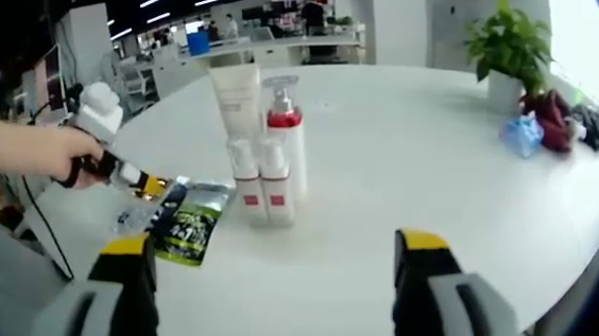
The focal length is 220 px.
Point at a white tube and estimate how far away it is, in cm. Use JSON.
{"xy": [237, 82], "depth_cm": 23.8}
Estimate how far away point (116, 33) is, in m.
4.247
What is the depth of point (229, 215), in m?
0.288
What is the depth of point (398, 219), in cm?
23.6
